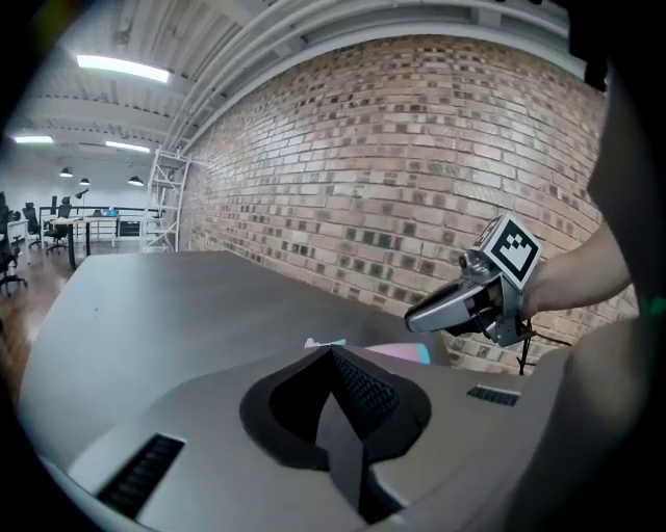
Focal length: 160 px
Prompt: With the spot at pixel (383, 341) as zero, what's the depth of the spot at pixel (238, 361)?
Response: -0.142 metres

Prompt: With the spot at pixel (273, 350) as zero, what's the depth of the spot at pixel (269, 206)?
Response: 0.611 metres

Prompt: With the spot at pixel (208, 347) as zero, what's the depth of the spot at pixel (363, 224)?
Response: 0.400 metres

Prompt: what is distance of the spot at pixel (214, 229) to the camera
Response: 1.262 metres

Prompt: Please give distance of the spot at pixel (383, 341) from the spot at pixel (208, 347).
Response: 0.375 metres

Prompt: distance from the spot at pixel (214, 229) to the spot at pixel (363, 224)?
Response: 1.412 metres

